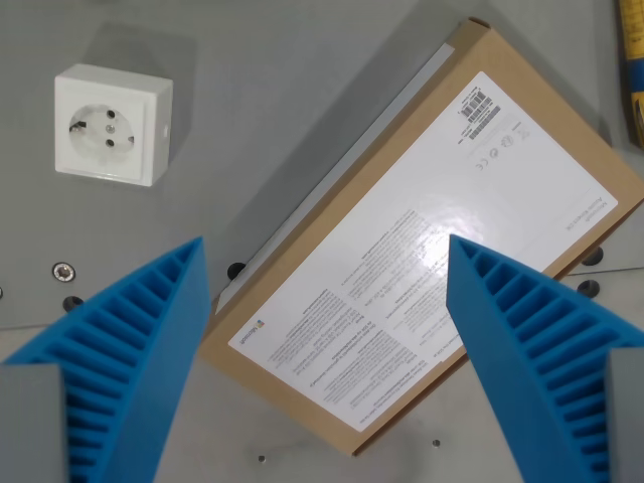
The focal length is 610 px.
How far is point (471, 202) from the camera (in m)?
0.39
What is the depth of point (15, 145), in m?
0.43
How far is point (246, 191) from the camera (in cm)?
45.1
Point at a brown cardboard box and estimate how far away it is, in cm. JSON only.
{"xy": [481, 49], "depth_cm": 35.3}
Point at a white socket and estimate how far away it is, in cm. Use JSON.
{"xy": [113, 113], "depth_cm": 40.0}
